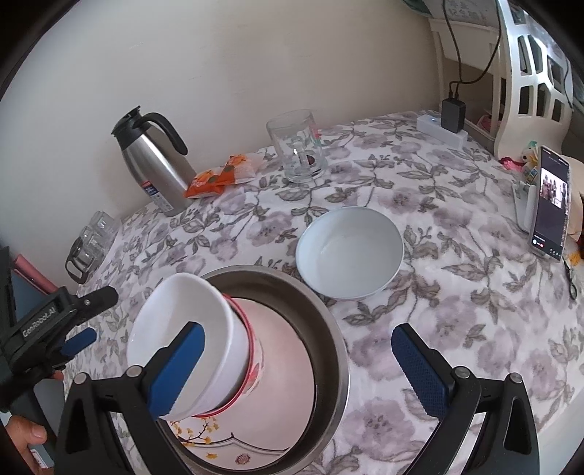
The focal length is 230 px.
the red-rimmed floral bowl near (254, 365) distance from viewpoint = 15.5 centimetres
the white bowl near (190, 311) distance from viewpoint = 16.1 centimetres
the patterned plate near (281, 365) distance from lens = 18.6 centimetres
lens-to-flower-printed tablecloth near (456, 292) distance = 20.8 centimetres
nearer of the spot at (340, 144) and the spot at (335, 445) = the spot at (335, 445)
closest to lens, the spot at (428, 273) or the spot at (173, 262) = the spot at (428, 273)
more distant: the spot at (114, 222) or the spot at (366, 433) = the spot at (114, 222)
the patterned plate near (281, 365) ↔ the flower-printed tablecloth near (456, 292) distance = 20.8 centimetres
